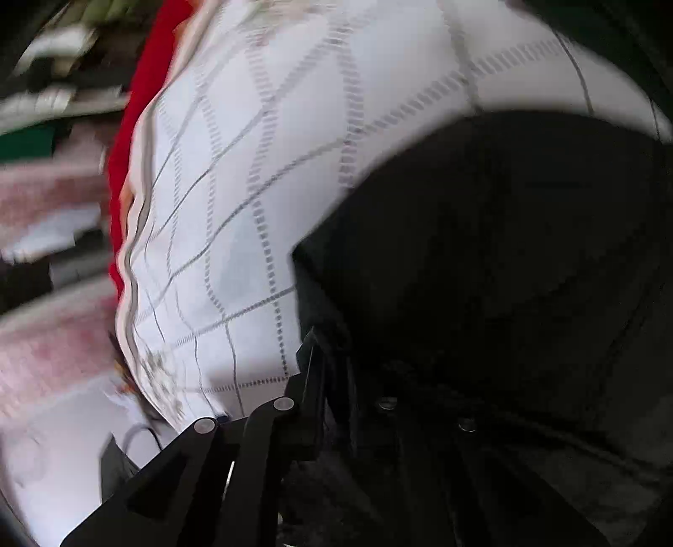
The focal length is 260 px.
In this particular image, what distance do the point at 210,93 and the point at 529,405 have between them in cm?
29.4

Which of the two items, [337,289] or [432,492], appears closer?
[432,492]

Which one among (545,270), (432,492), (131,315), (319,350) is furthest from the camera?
(131,315)

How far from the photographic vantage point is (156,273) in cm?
22.2

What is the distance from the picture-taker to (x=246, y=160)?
14.7cm

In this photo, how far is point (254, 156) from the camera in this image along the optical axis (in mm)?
144

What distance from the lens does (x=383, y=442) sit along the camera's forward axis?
0.06 metres

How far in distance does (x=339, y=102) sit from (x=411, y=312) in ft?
0.36

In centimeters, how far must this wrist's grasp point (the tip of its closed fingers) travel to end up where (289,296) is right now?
4.2

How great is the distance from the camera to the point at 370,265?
0.11m

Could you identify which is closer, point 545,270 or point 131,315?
point 545,270

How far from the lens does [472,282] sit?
0.09 meters

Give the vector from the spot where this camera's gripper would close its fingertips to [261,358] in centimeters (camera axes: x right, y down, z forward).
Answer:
(-5.1, 1.5, 3.2)

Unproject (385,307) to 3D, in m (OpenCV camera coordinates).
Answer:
(0.022, 0.011, 0.111)

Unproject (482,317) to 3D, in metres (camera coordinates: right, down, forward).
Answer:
(0.059, 0.015, 0.091)

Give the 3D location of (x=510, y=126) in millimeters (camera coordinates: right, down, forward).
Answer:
(71, -63, 72)

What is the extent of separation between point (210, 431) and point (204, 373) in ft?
0.54

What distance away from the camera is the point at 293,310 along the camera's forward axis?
0.467 feet

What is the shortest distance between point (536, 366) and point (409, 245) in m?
0.08

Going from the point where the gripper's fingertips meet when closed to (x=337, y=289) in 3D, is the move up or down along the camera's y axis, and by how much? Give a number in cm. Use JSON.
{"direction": "up", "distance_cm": 3.3}

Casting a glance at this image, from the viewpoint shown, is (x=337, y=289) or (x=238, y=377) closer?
(x=337, y=289)

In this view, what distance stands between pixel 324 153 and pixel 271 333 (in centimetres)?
10.9

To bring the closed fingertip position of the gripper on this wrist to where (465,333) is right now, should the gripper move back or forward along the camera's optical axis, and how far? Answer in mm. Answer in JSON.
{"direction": "back", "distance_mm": 34}

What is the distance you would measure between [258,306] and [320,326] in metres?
0.06

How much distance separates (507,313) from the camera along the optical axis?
86 mm

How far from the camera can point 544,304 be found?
77 mm

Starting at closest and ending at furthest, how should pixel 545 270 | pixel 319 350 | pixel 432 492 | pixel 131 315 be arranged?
pixel 432 492 → pixel 545 270 → pixel 319 350 → pixel 131 315
